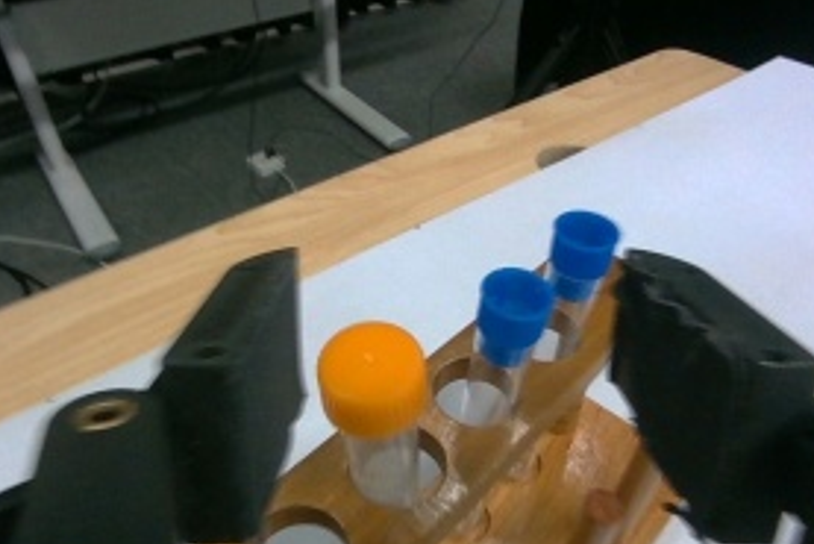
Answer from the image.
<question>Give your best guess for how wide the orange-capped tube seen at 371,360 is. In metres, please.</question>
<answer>0.018 metres</answer>
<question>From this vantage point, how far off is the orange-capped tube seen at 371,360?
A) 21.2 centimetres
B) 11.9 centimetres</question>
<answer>B)</answer>
